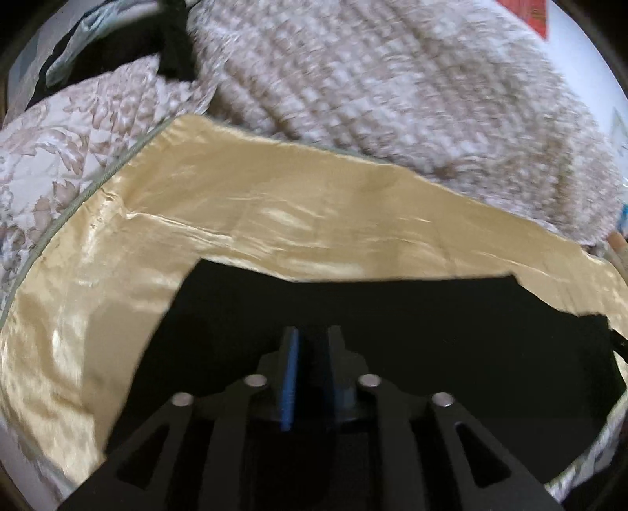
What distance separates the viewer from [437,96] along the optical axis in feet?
1.04

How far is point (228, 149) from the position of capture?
11.78 inches

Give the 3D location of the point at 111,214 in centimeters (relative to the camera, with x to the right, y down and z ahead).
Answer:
(-19.5, -5.4, 17.3)

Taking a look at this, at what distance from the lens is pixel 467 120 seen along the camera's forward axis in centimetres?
31.9

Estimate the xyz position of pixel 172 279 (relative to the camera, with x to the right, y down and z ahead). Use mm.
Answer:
(-102, 7, 158)

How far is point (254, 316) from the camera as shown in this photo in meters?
0.15

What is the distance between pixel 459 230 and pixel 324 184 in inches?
7.54

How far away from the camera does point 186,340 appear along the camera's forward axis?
130 millimetres

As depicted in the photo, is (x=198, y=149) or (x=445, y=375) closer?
(x=445, y=375)

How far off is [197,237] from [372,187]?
0.764 ft

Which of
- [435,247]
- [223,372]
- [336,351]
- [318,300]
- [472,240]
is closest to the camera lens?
[336,351]

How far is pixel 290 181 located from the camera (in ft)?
0.91

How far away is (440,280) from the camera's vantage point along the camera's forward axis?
0.20 meters

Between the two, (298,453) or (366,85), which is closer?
(298,453)

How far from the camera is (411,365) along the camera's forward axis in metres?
0.14

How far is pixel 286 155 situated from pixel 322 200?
0.11m

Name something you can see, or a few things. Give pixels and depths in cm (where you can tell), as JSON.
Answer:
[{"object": "gold satin sheet", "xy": [275, 220], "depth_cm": 22.8}, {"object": "bunched quilted beige bedspread", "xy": [393, 90], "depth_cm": 32.5}, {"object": "black pants", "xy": [451, 315], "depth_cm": 17.2}, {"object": "floral quilt", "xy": [59, 149]}]

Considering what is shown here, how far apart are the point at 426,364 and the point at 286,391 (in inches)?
4.40
